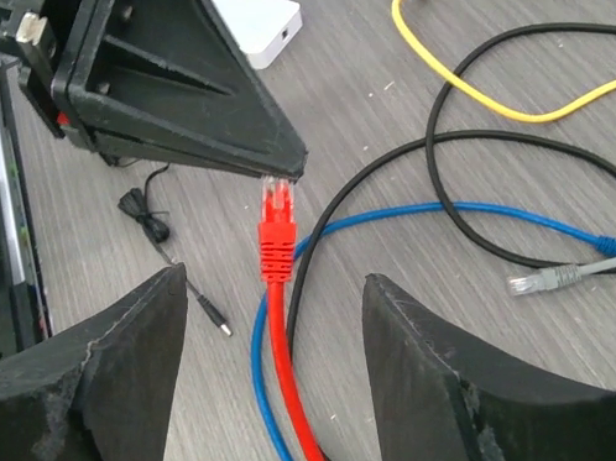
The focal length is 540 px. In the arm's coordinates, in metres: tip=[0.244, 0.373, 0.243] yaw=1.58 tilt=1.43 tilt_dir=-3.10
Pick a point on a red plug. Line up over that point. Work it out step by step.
Red plug: at (277, 229)
Where the gripper would land: (342, 428)
Gap right in the image ≈ -0.004 m
Gap up in the image ≈ 0.035 m
Image right, in the arm's axes = (cos(yaw), sin(yaw)) = (cos(1.58), sin(1.58)) = (-0.009, 1.000)
Image up, in the arm's axes = (-sin(yaw), cos(yaw)) = (-1.000, -0.009)
Move = gap right × image right + gap up × image up = -0.004 × (-0.009, 1.000) + 0.035 × (-1.000, -0.009) = (-0.035, -0.004) m
Goal = tip + move = (0.244, 0.373) + (-0.035, -0.004) = (0.209, 0.369) m
Length of the move = √((-0.035)² + (-0.004)²) = 0.035 m
Lined up to begin with (within 0.02 m)? 0.035 ≥ 0.02, so no
